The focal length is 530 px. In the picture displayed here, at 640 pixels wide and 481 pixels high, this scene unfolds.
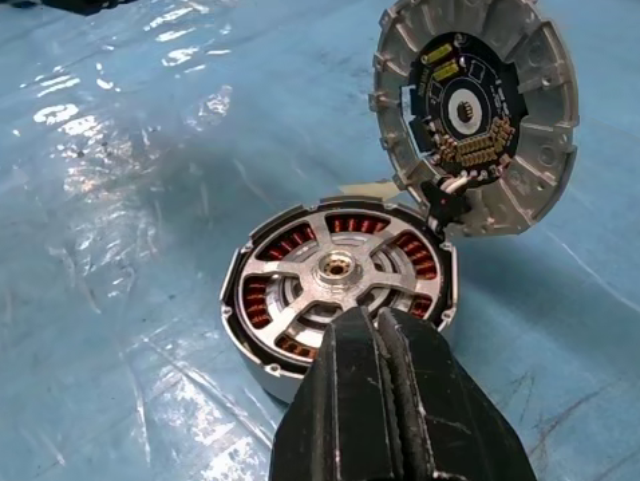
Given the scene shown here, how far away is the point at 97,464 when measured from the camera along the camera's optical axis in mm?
199

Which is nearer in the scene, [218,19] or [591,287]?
[591,287]

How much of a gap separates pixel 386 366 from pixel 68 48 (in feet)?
1.845

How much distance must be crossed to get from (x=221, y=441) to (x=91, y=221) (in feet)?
0.575

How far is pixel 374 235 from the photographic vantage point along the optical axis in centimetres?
21.9

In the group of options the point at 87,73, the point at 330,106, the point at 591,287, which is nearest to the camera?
the point at 591,287

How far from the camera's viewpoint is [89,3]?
22.0cm

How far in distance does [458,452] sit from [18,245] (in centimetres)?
31.3

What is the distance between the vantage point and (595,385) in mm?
191

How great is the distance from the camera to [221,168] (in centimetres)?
33.0

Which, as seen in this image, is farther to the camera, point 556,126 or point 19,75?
point 19,75

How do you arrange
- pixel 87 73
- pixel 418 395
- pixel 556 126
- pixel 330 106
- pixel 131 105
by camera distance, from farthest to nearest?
1. pixel 87 73
2. pixel 131 105
3. pixel 330 106
4. pixel 556 126
5. pixel 418 395

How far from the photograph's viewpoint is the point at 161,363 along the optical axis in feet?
0.750

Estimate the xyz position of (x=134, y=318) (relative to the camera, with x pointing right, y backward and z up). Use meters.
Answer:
(-0.088, -0.250, -0.037)

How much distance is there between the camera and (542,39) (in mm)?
151

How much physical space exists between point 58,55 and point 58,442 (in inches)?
17.24

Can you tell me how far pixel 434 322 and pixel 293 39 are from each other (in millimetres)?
337

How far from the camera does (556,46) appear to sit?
149mm

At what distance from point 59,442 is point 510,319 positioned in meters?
0.190

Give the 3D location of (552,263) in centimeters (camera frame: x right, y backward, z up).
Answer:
(10.2, -23.4, -1.0)

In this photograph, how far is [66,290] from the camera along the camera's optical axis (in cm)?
27.3

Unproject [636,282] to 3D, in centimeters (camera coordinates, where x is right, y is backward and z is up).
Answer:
(13.1, -21.9, -1.7)

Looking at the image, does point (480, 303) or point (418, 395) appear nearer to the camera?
point (418, 395)
